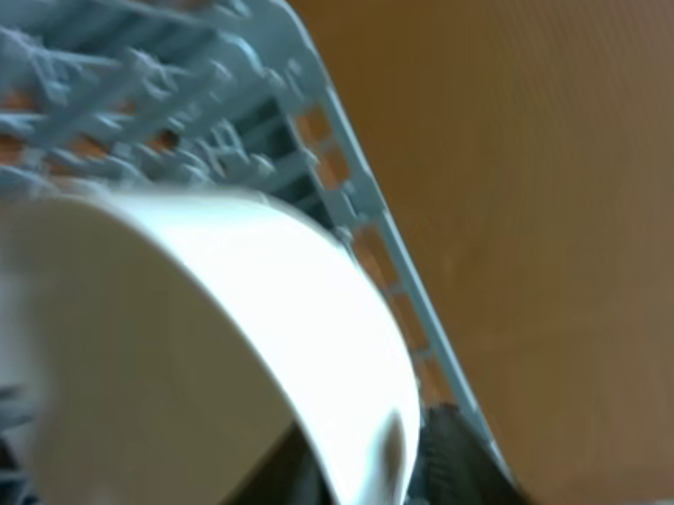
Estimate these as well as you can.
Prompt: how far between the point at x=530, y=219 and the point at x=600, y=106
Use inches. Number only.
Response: 4.8

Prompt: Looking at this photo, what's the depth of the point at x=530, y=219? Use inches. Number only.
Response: 19.1

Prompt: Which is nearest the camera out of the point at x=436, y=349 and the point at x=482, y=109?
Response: point at x=436, y=349

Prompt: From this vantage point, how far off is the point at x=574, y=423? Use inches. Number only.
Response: 20.6

